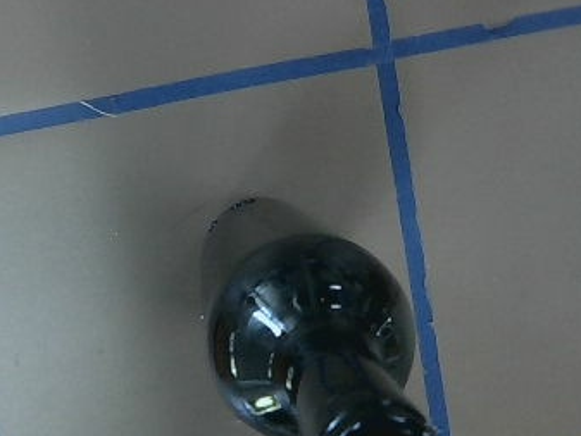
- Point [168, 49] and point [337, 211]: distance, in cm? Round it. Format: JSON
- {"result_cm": 12}
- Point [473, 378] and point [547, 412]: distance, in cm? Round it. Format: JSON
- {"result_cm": 5}
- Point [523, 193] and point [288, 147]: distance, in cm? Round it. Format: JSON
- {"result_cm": 13}
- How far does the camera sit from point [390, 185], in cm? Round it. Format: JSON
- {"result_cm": 43}
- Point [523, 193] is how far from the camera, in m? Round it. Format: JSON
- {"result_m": 0.44}
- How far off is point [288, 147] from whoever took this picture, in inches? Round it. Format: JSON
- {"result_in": 17}
